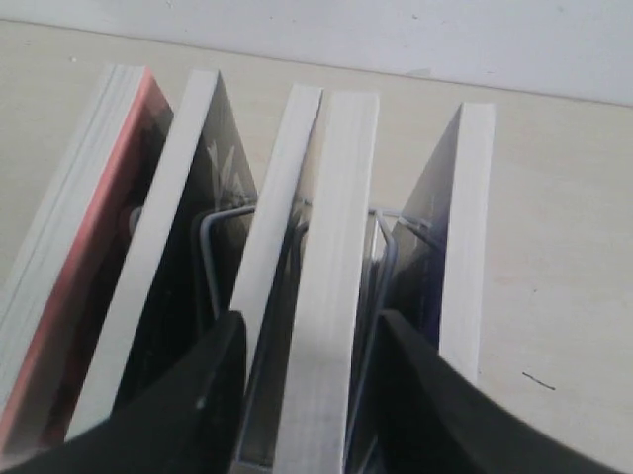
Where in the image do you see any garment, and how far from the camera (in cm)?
garment not found

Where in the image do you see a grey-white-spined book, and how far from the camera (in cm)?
(332, 197), 15.6 centimetres

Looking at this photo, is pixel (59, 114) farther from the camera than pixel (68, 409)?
yes

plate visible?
no

